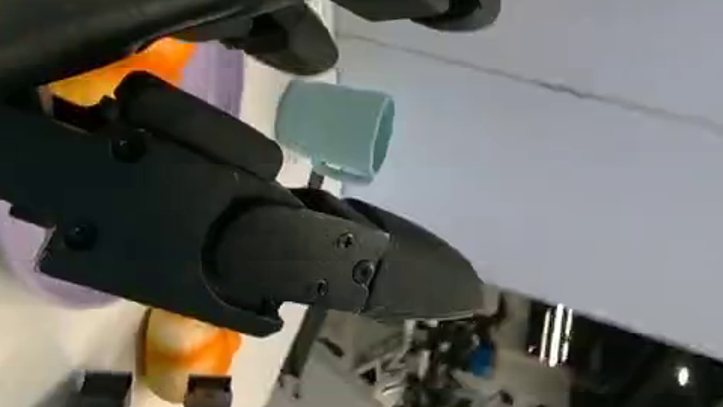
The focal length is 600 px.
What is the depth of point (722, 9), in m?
0.454
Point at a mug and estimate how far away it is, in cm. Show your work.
Pixel: (332, 131)
Edges: (277, 121), (389, 140)
Size in the image = √((389 - 277)² + (140 - 121)²) = 114 px
Physical size ≈ 10.5 cm
Depth = focal length · physical size / size in the image = 600 · 10.5 / 114 = 55.3 cm
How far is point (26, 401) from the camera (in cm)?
30.1
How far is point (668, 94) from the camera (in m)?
0.519
